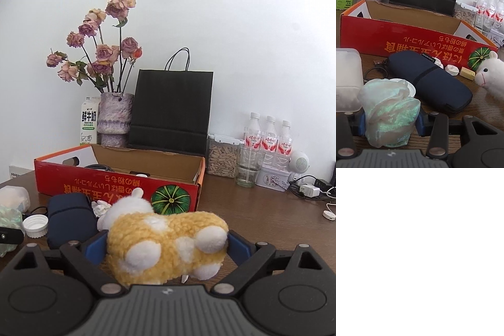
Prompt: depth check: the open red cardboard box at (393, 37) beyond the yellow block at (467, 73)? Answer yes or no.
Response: no

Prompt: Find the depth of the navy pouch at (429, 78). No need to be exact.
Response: roughly 21 cm

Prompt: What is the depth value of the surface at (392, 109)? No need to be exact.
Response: roughly 11 cm

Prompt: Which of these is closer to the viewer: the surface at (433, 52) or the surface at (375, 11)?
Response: the surface at (433, 52)

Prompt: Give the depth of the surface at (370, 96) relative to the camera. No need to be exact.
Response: roughly 12 cm

